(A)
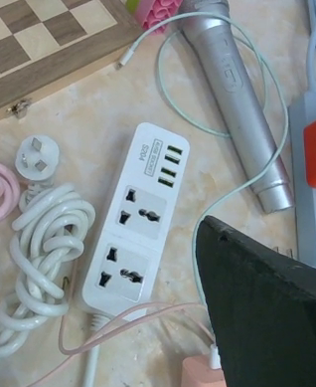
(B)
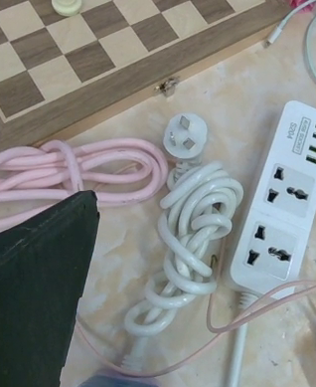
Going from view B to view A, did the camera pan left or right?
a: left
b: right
b
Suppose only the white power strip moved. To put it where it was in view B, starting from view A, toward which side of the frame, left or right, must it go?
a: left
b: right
b
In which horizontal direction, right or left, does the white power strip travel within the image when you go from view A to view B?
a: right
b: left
a
